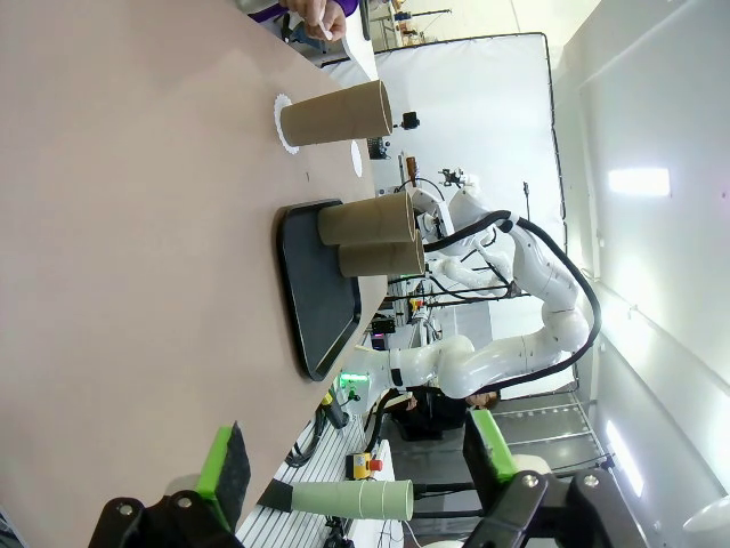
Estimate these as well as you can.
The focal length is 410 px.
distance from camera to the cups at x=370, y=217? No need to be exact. Approximately 67 centimetres
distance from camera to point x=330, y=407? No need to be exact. Approximately 99 centimetres
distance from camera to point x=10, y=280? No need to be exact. Approximately 18 centimetres
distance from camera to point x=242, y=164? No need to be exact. Approximately 47 centimetres
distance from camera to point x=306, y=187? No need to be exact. Approximately 67 centimetres
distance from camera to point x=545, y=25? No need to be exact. Approximately 404 centimetres
